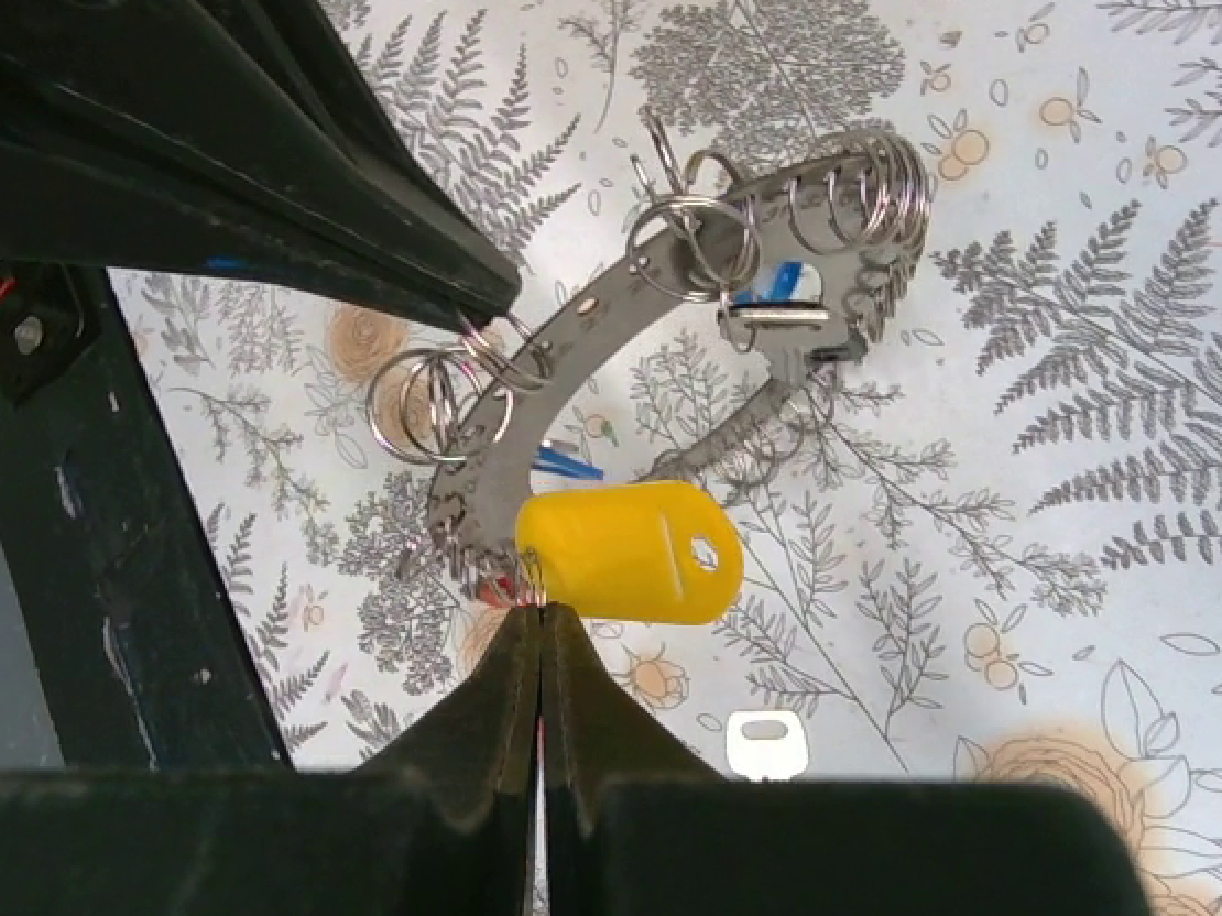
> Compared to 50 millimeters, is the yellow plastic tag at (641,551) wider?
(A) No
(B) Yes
A
